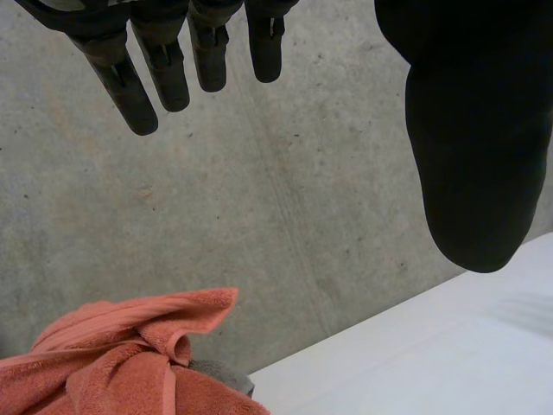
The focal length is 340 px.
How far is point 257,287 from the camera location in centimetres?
69.1

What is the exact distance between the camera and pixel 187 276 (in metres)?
0.661

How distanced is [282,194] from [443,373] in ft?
1.375

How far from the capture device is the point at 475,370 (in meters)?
0.456

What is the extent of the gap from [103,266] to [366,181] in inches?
22.17

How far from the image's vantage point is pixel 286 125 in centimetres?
71.7

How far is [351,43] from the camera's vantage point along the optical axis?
0.757 m

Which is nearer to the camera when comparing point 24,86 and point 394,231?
point 24,86

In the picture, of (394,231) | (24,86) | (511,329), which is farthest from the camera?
(394,231)

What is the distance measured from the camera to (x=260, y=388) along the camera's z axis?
2.009 feet

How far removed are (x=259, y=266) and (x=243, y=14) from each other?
1.729 ft

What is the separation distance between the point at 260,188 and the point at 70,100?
1.286ft

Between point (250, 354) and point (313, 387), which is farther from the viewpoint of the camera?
point (250, 354)

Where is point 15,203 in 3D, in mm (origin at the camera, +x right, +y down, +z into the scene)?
(-468, -12, 601)

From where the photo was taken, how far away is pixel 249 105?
700mm

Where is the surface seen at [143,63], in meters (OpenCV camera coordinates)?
(-0.260, -0.285, 0.653)

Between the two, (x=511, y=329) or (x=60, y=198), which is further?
(x=60, y=198)

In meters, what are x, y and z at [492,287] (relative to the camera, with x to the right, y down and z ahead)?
(0.431, 0.154, 0.673)

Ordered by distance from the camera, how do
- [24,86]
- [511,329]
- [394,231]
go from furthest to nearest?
[394,231], [24,86], [511,329]

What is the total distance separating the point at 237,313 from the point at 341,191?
1.105ft

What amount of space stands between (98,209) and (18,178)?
14.5 centimetres

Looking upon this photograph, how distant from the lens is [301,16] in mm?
732

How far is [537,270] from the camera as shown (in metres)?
0.674
